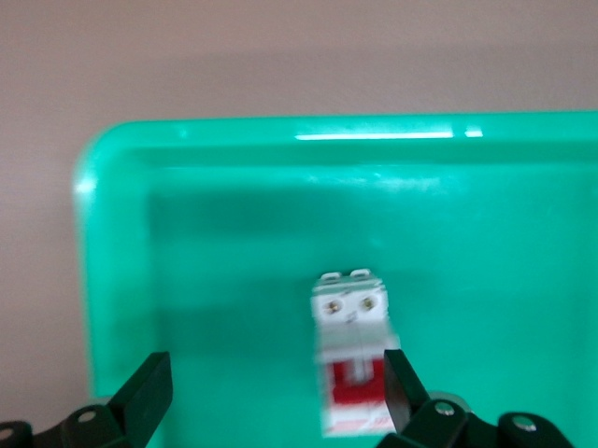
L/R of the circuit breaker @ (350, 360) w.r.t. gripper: right
